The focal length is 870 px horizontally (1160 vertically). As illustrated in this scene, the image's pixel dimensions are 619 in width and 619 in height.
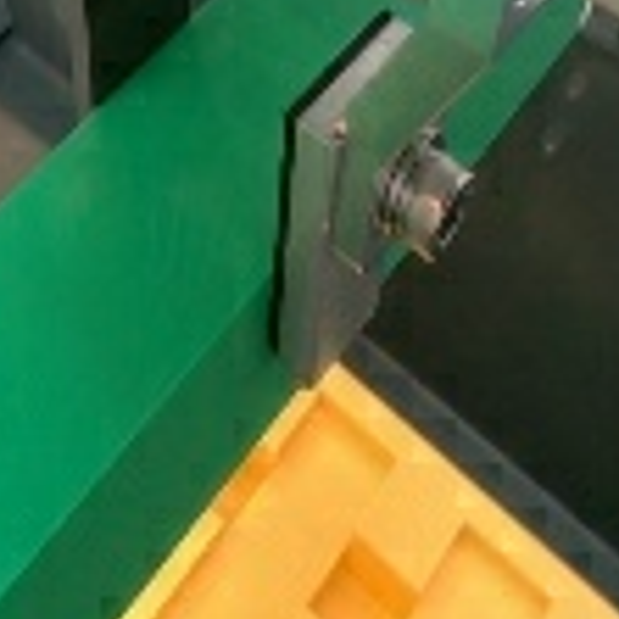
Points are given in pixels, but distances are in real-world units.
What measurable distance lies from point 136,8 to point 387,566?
248 millimetres

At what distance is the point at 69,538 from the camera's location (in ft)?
0.346

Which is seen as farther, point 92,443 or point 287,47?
point 287,47

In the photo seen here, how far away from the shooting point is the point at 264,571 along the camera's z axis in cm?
34.9

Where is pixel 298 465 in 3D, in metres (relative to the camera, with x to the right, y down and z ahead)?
(-0.005, 0.051, 0.376)

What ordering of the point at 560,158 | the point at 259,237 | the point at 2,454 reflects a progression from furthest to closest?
the point at 560,158 → the point at 259,237 → the point at 2,454

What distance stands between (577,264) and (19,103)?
32.9 cm

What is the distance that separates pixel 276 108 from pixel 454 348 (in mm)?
311

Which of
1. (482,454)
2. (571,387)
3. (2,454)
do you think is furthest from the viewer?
(482,454)

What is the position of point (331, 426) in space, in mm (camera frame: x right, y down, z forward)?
(9, 39, 387)

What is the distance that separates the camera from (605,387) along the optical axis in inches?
15.52

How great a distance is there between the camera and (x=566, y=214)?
0.372 metres

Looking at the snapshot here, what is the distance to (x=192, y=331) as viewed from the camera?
11.7 centimetres

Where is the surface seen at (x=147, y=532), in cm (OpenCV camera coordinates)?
(-2.3, 2.4, 12.3)

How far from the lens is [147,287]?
12.0 cm

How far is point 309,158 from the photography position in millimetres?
108

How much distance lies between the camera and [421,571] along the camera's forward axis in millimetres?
348

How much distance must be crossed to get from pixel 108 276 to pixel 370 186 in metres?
0.038

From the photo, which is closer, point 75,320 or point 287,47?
point 75,320

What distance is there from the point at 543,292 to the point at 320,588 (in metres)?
0.135

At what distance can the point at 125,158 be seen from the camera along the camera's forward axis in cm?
13.1

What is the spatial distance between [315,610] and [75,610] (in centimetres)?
25.5
